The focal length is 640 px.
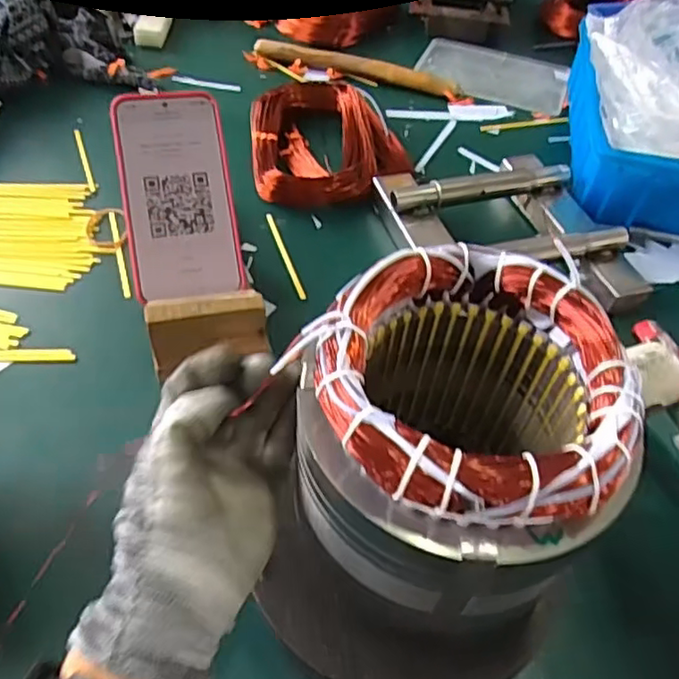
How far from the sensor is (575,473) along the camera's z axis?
242mm

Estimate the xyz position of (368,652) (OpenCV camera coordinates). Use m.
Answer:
(0.016, 0.169, 0.345)

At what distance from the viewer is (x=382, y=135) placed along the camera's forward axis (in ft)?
2.127

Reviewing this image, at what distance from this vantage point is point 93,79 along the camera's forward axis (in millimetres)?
705

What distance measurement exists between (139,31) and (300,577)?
679mm

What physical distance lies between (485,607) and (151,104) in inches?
16.62

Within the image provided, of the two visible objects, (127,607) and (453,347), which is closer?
(127,607)

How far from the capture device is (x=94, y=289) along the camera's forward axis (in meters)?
0.512

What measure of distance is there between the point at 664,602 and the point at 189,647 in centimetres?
29.6

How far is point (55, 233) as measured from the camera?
1.804 feet

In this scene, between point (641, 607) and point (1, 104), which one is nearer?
point (641, 607)

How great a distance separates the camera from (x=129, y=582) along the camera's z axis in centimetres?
26.1

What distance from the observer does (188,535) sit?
268 mm

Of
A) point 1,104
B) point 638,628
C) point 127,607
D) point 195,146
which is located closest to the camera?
point 127,607

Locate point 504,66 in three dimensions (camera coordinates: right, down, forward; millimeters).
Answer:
(206, -341, 796)

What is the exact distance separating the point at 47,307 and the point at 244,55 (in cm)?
43.5

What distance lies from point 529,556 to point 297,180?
448mm

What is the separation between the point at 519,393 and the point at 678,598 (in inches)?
7.00

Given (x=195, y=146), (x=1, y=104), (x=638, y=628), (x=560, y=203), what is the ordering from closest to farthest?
(x=638, y=628)
(x=195, y=146)
(x=560, y=203)
(x=1, y=104)

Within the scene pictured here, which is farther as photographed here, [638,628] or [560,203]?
[560,203]

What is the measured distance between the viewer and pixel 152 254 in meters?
0.476

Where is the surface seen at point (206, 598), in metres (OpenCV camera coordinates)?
(-0.055, 0.108, 0.266)

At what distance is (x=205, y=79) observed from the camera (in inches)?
29.21
